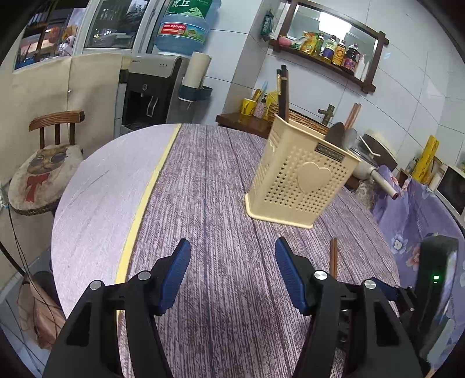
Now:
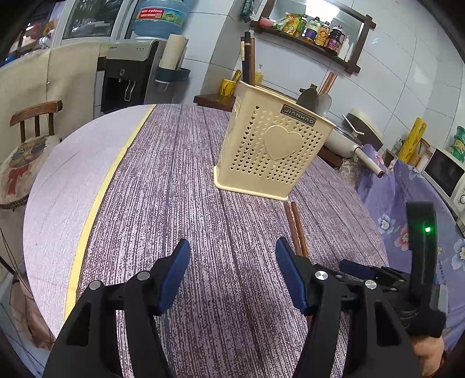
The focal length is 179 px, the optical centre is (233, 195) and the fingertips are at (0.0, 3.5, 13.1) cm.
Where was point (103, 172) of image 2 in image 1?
[137, 197]
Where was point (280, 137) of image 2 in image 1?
[312, 172]
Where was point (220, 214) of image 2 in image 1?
[254, 243]
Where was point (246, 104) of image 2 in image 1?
[284, 142]
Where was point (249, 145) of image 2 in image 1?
[283, 180]
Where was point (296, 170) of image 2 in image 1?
[323, 201]
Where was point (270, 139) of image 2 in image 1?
[303, 174]
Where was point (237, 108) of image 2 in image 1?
[273, 144]
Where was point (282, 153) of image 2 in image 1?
[312, 187]
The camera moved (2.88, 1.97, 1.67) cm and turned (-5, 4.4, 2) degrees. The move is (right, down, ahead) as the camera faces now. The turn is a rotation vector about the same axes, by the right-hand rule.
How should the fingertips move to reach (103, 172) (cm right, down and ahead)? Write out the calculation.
In image 1: (137, 197)
Lens distortion: too large to triangulate
Estimated depth ≈ 20.3 cm
Right of the camera ≈ -18.5 cm
Down from the camera ≈ -3.2 cm
From the fingertips = (right, down, depth) - fingertips = (-18.5, -3.2, 20.3) - (0.0, 3.5, 13.1) = (-18.5, -6.7, 7.2) cm
Between the fingers? no
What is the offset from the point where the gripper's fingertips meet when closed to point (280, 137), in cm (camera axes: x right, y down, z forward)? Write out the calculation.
In image 1: (312, 172)
Lens distortion: too large to triangulate
Estimated depth ≈ 21.4 cm
Right of the camera ≈ 6.1 cm
Down from the camera ≈ -7.4 cm
From the fingertips = (right, down, depth) - fingertips = (6.1, -7.4, 21.4) - (0.0, 3.5, 13.1) = (6.1, -10.9, 8.3) cm
Between the fingers? no
